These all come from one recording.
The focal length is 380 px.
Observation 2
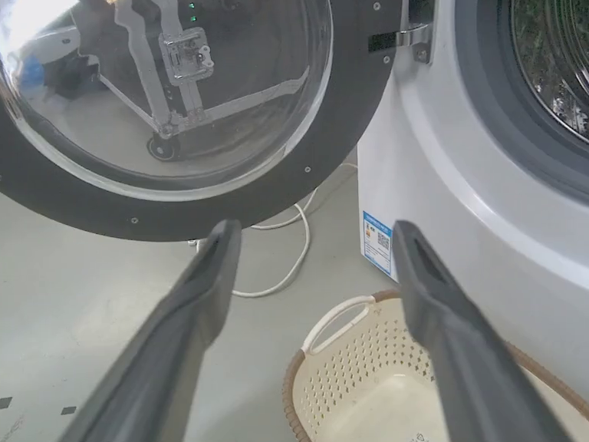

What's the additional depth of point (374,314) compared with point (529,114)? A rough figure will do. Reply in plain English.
The depth of point (374,314) exceeds that of point (529,114) by 4 inches.

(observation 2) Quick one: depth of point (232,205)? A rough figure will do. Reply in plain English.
Looking through the camera, point (232,205) is about 18 inches away.

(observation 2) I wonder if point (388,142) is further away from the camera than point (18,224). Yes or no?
no

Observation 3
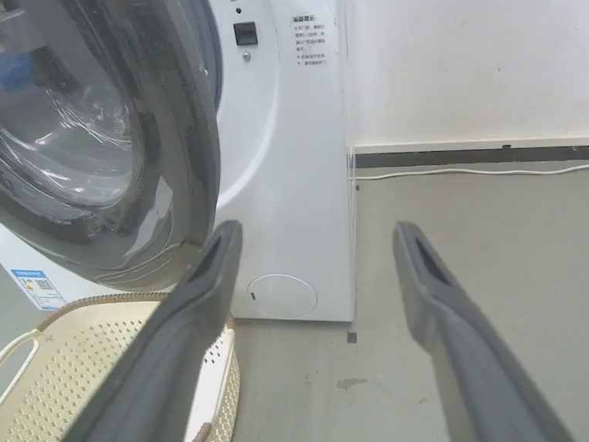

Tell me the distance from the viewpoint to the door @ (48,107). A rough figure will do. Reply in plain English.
The camera depth at the door @ (48,107) is 19 inches.

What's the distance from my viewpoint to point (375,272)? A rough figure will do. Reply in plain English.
Point (375,272) lies at roughly 30 inches from the camera.

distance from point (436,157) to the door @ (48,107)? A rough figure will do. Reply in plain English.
Going straight from point (436,157) to the door @ (48,107) covers 34 inches.

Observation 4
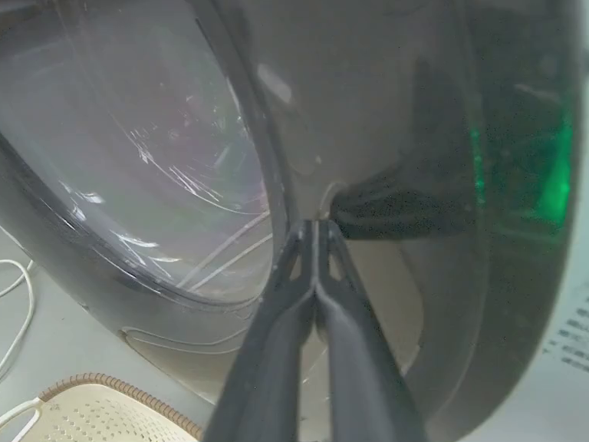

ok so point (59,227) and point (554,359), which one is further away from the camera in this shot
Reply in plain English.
Between point (59,227) and point (554,359), the greater distance from the camera belongs to point (59,227).

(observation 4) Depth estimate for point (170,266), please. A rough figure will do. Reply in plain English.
The camera sees point (170,266) at a depth of 13 inches.

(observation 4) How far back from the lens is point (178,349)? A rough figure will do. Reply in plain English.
The camera sees point (178,349) at a depth of 12 inches.

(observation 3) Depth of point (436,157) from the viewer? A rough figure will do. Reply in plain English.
The range from the camera to point (436,157) is 39 inches.

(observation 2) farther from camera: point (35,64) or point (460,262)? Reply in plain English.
For point (35,64) versus point (460,262), the deeper object is point (460,262).

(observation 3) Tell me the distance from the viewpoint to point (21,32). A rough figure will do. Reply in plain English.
The camera depth at point (21,32) is 17 inches.

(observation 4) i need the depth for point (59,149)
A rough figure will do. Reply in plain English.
The range from the camera to point (59,149) is 13 inches.

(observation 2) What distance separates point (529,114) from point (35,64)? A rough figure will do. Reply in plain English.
Point (529,114) and point (35,64) are 19 inches apart.

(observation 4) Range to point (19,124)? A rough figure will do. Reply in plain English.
The camera sees point (19,124) at a depth of 12 inches.

